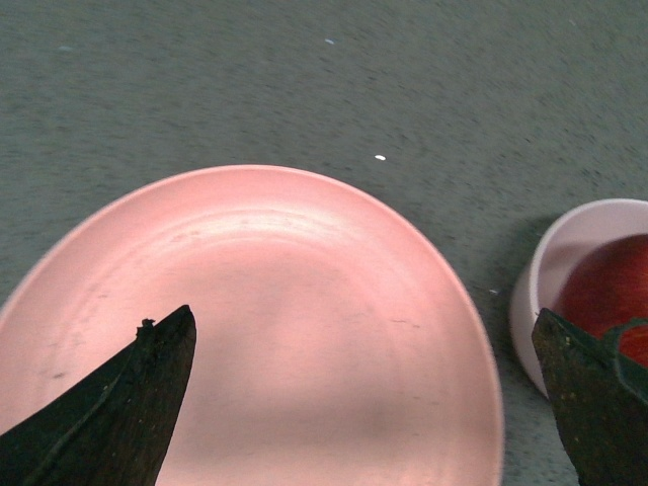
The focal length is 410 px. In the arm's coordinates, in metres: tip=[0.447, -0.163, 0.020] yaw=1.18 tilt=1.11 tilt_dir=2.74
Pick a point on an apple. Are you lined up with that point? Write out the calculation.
Apple: at (603, 294)
Where the gripper would land, going straight down: (332, 412)
Error right in the picture ≈ 0.112 m
Error up in the picture ≈ 0.040 m
Picture right, in the arm's axes = (cos(yaw), sin(yaw)) = (cos(1.18), sin(1.18)) = (0.381, 0.925)
Picture up, in the arm's axes = (-sin(yaw), cos(yaw)) = (-0.925, 0.381)
Move = error right × picture right + error up × picture up = 0.112 × (0.381, 0.925) + 0.040 × (-0.925, 0.381) = (0.006, 0.119) m
Target = tip + move = (0.447, -0.163) + (0.006, 0.119) = (0.453, -0.044) m
Distance to move = √(0.006² + 0.119²) = 0.119 m
Lined up (within 0.02 m)? 0.119 ≥ 0.02, so no
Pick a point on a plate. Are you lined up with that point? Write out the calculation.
Plate: at (345, 370)
Where the gripper would land, going straight down: (332, 412)
Error right in the picture ≈ 0.006 m
Error up in the picture ≈ 0.020 m
Picture right, in the arm's axes = (cos(yaw), sin(yaw)) = (cos(1.18), sin(1.18)) = (0.381, 0.925)
Picture up, in the arm's axes = (-sin(yaw), cos(yaw)) = (-0.925, 0.381)
Move = error right × picture right + error up × picture up = 0.006 × (0.381, 0.925) + 0.020 × (-0.925, 0.381) = (-0.016, 0.013) m
Target = tip + move = (0.447, -0.163) + (-0.016, 0.013) = (0.431, -0.150) m
Distance to move = √((-0.016)² + 0.013²) = 0.021 m
Lined up (within 0.02 m)? 0.021 ≥ 0.02, so no
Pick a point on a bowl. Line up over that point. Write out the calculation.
Bowl: at (597, 223)
Where the gripper would land, going straight down: (332, 412)
Error right in the picture ≈ 0.139 m
Error up in the picture ≈ 0.092 m
Picture right, in the arm's axes = (cos(yaw), sin(yaw)) = (cos(1.18), sin(1.18)) = (0.381, 0.925)
Picture up, in the arm's axes = (-sin(yaw), cos(yaw)) = (-0.925, 0.381)
Move = error right × picture right + error up × picture up = 0.139 × (0.381, 0.925) + 0.092 × (-0.925, 0.381) = (-0.032, 0.164) m
Target = tip + move = (0.447, -0.163) + (-0.032, 0.164) = (0.415, 0.001) m
Distance to move = √((-0.032)² + 0.164²) = 0.167 m
Lined up already (within 0.02 m)? 0.167 ≥ 0.02, so no
